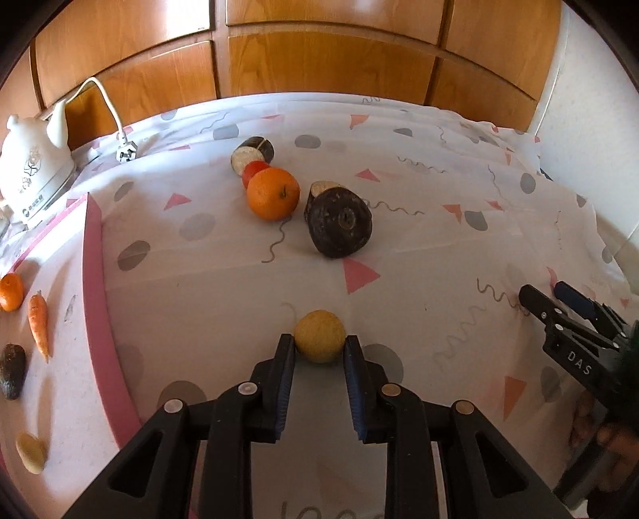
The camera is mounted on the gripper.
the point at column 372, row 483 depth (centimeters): 8.3
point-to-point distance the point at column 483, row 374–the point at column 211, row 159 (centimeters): 30.0
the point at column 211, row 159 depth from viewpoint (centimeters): 22.0
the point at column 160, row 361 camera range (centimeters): 11.0
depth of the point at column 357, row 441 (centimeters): 9.7
